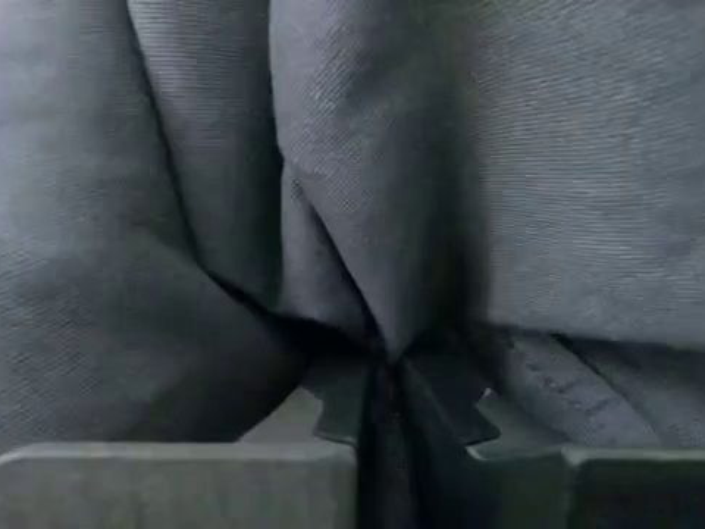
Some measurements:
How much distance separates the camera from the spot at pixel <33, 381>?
Roughly 6.2 centimetres.
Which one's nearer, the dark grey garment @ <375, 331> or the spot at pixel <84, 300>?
The spot at pixel <84, 300>.
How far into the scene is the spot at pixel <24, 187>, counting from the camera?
Roughly 6.8 centimetres.
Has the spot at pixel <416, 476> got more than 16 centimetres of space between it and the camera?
No.
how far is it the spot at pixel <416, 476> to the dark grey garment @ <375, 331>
Roughly 2.6 centimetres.
